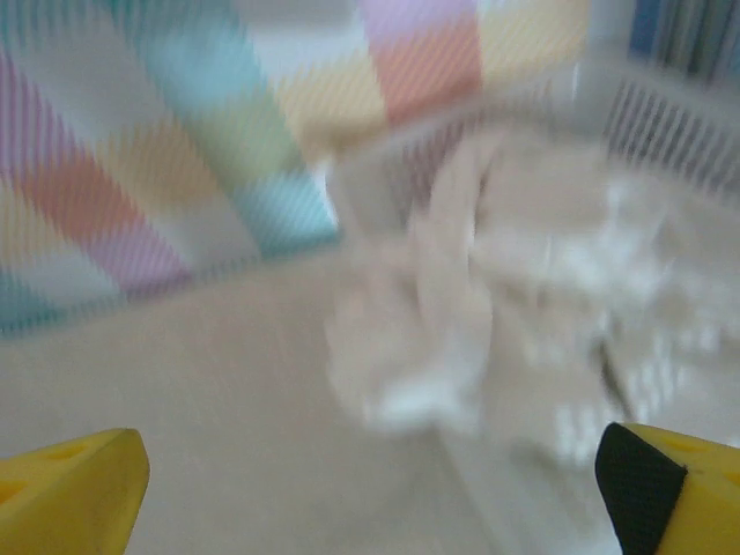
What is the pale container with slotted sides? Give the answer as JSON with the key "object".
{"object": "basket"}
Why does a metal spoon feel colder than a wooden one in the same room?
Metal conducts heat away from your hand faster than wood does.
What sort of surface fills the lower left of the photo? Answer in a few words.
A plain beige surface
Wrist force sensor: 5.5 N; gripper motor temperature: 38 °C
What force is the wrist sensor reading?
The wrist sensor is reading 5.5 N.
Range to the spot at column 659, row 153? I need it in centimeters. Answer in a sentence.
The camera is 35.3 centimeters from the spot at column 659, row 153.
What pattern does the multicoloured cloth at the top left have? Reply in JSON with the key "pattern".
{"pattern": "checked"}
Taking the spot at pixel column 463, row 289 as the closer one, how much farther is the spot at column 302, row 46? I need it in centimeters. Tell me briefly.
by 8.7 centimeters
